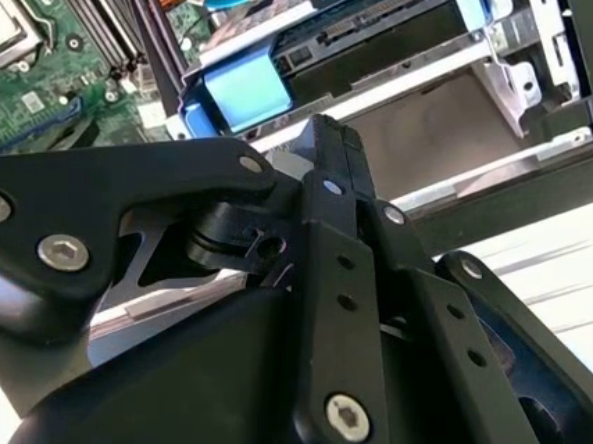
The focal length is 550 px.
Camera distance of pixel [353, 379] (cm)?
About 7.3 centimetres.

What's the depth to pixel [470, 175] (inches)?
Roughly 8.1 inches from the viewpoint.

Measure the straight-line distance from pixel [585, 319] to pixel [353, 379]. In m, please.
0.451 metres

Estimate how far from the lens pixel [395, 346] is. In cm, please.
It's about 9.2 centimetres away.

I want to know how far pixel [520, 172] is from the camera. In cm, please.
I'd say 20.1 centimetres.

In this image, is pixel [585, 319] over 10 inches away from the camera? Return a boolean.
True

